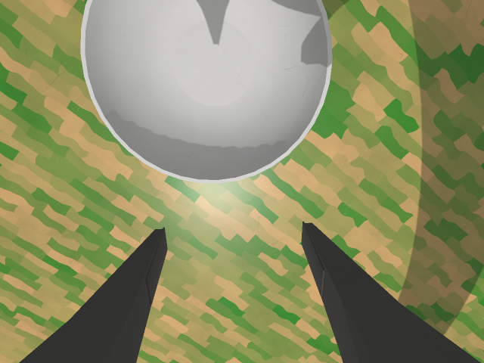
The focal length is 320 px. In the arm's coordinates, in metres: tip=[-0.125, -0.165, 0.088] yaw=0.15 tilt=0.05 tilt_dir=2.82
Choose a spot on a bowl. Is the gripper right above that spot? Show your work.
Bowl: pixel (207, 80)
Going straight down, the gripper lands at: (238, 144)
Offset right in the image ≈ -0.025 m
Offset up in the image ≈ 0.053 m
Image right, in the arm's axes = (cos(yaw), sin(yaw)) = (cos(0.15), sin(0.15)) = (0.989, 0.149)
Image up, in the arm's axes = (-sin(yaw), cos(yaw)) = (-0.149, 0.989)
Move = offset right · image right + offset up · image up = -0.025 · (0.989, 0.149) + 0.053 · (-0.149, 0.989) = (-0.033, 0.049) m
New position = tip + move = (-0.125, -0.165) + (-0.033, 0.049) = (-0.158, -0.116) m
Length of the move = √((-0.033)² + 0.049²) = 0.059 m
Lined up (within 0.02 m)? 0.059 ≥ 0.02, so no
